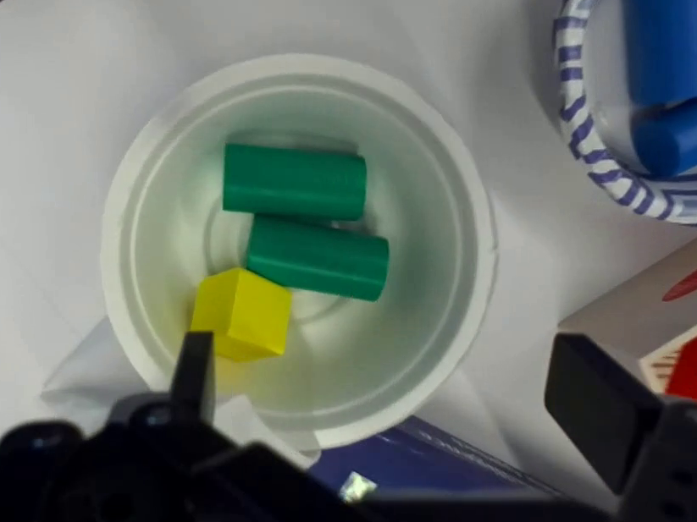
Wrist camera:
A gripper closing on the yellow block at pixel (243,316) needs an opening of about 4.3 cm.
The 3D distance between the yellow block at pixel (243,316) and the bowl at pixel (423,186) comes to 9.5 cm.
